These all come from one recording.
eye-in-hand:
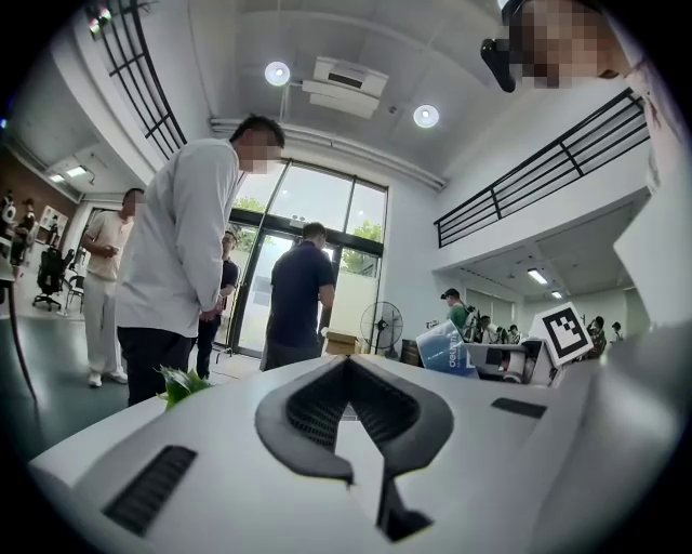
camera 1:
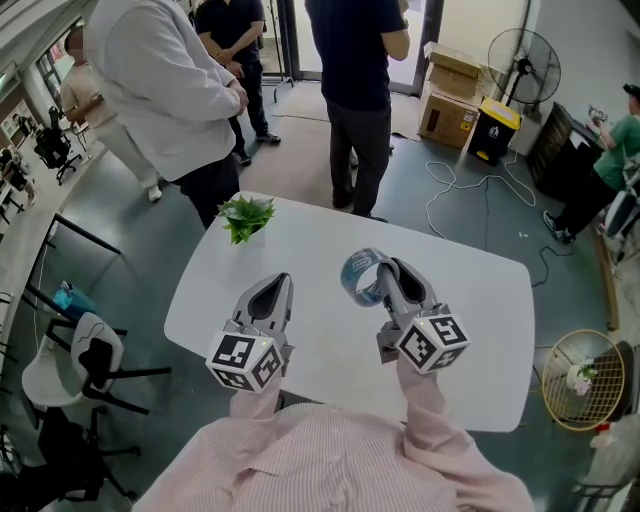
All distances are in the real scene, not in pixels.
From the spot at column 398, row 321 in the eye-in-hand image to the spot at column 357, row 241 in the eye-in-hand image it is 1.78 m.
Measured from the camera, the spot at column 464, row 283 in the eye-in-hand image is 3.68 m away.
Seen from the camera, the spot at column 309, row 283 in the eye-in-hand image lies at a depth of 1.05 m.
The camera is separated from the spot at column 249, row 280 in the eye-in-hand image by 2.74 m.
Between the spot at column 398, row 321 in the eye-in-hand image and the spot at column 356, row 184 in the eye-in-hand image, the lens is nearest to the spot at column 398, row 321 in the eye-in-hand image.
